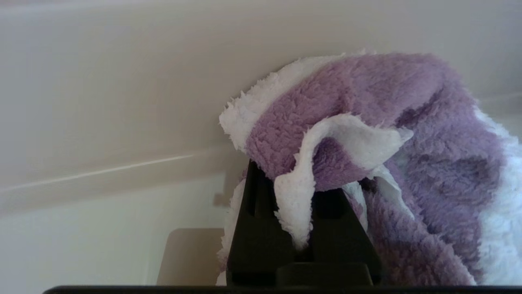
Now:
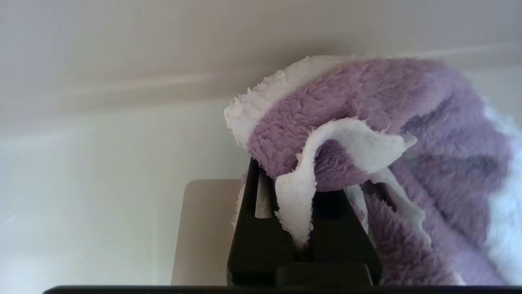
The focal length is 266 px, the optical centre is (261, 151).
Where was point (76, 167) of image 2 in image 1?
out of view
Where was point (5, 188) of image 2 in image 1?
out of view
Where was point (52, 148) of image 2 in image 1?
out of view
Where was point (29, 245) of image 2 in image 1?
out of view
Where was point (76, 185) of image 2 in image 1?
out of view
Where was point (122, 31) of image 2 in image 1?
out of view
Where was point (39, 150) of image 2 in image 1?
out of view
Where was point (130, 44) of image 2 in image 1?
out of view
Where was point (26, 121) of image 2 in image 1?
out of view
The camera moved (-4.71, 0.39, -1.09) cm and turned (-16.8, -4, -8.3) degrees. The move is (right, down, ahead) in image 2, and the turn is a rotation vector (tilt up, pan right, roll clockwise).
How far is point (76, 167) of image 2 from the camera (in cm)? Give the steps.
Same point in image 1: out of view, so can't triangulate
Depth ≈ 16.7 cm
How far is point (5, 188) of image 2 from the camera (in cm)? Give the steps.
Same point in image 1: out of view, so can't triangulate
Depth ≈ 16.8 cm
